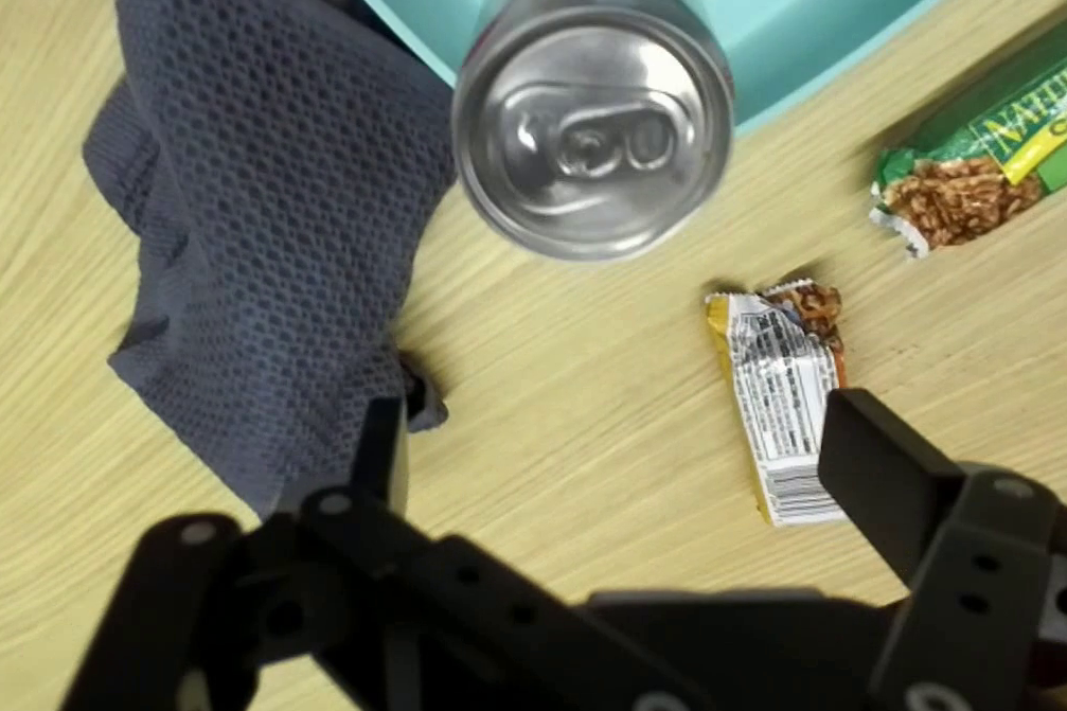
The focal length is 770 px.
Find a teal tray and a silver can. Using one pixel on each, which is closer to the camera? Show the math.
Teal tray: at (798, 18), depth ≈ 22.9 cm
Silver can: at (596, 100), depth ≈ 14.6 cm
Comparison: 14.6 < 22.9
Closer to the camera: silver can
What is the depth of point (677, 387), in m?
0.33
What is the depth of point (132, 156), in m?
0.27
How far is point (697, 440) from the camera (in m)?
0.34
